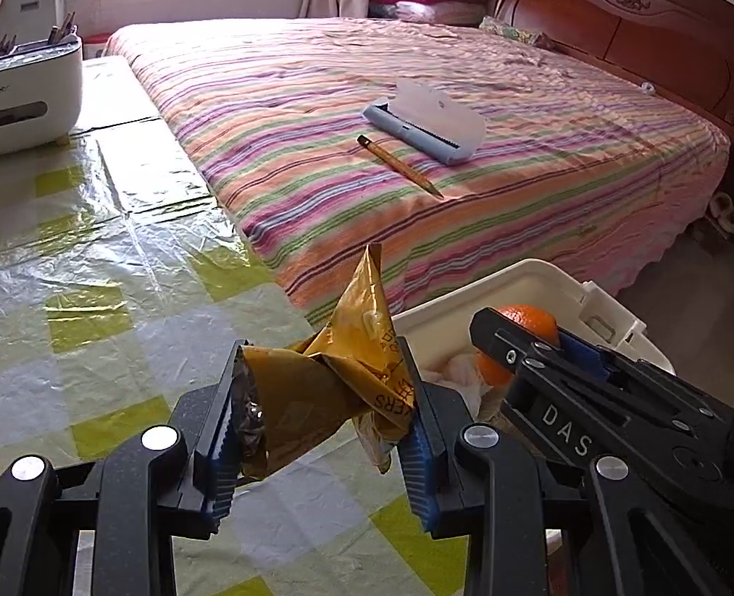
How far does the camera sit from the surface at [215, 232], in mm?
338 mm
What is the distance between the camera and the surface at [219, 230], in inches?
13.4 in
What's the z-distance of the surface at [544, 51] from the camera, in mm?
1732 mm
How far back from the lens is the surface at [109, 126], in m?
0.483 m
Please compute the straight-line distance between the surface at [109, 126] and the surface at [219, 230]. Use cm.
30.9 cm
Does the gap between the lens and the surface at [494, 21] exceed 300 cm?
no
